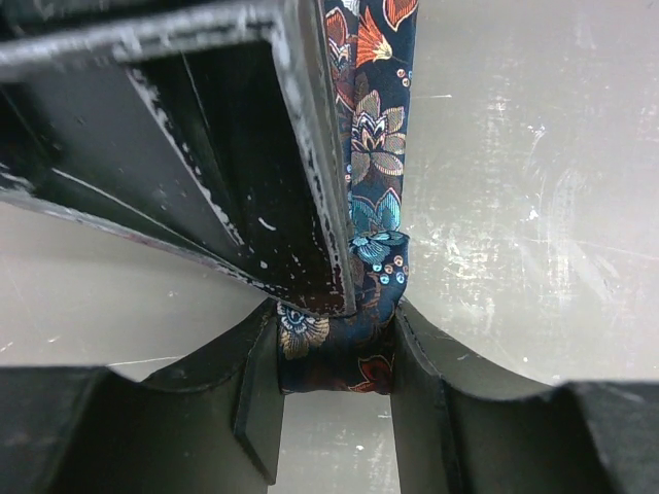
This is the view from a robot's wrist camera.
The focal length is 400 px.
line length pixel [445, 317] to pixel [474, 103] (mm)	78
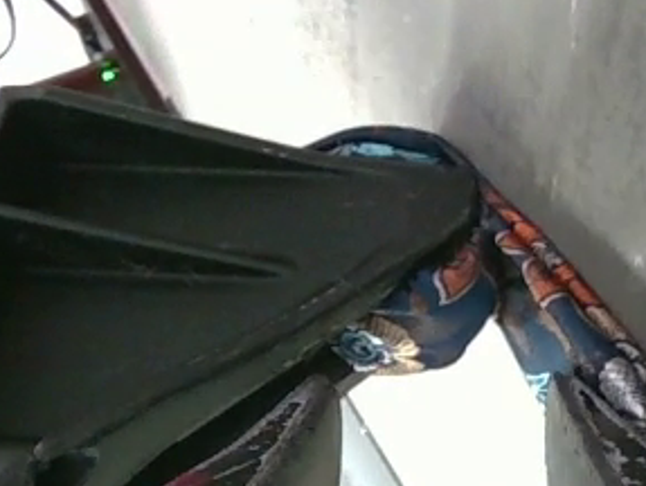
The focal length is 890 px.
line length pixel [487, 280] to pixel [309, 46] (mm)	93
